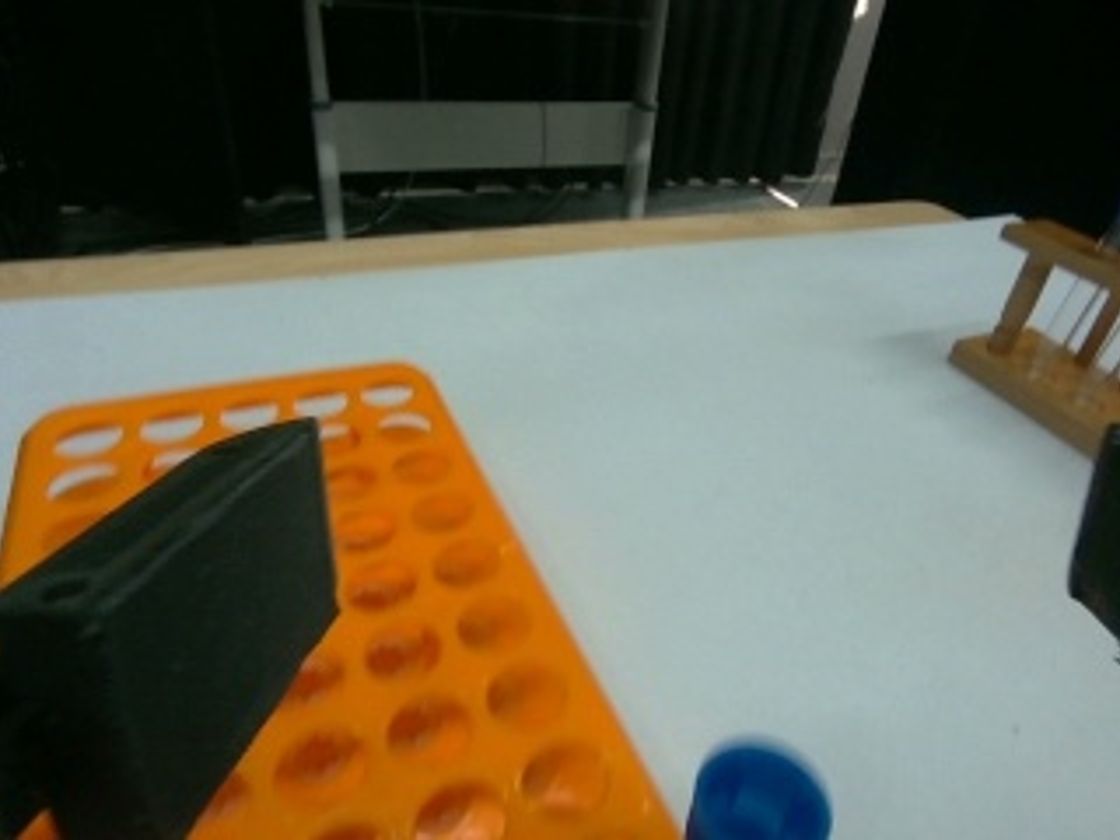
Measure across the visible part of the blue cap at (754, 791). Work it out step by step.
True span ≈ 1.6 cm
Edge pixels: (694, 791), (820, 791)
Span in the image = 820 - 694 = 126 px
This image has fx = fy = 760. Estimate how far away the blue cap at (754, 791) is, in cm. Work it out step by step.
Depth = focal length · true span / span in the image = 760 · 1.6 / 126 = 9.7 cm
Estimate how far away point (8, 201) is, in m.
1.411
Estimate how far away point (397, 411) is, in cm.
26.4
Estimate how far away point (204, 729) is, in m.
0.065
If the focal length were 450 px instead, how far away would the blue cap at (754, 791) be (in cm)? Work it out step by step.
Depth = focal length · true span / span in the image = 450 · 1.6 / 126 = 5.7 cm
